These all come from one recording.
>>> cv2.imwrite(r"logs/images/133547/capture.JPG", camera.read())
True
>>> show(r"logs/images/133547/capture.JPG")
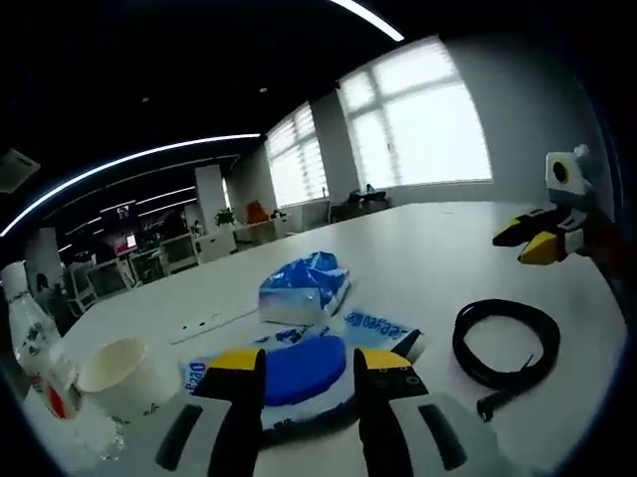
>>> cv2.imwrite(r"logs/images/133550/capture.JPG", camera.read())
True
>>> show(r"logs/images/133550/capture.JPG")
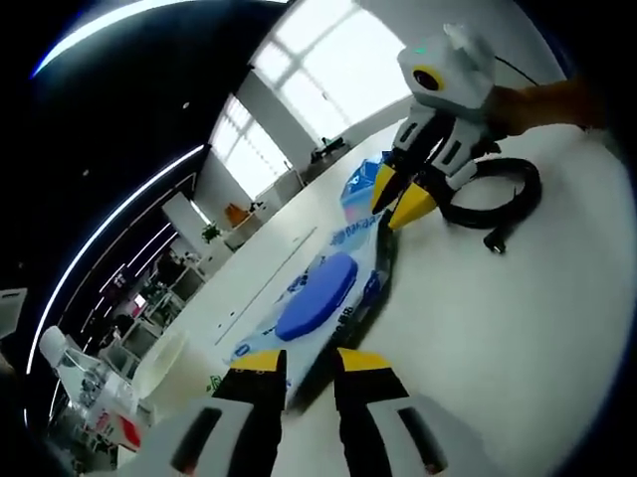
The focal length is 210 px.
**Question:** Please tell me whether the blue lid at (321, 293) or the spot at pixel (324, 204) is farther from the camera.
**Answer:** the spot at pixel (324, 204)

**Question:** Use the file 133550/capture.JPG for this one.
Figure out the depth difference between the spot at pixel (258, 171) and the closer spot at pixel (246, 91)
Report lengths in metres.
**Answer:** 1.37 meters

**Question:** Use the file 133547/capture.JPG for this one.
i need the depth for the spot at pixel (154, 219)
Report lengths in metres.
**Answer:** 4.37 meters

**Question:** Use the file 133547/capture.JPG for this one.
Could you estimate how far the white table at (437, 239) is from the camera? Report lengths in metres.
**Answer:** 0.51 meters

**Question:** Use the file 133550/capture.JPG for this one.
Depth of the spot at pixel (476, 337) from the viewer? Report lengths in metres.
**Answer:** 0.09 meters

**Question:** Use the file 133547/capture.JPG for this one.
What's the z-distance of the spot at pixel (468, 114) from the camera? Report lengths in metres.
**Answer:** 1.28 meters

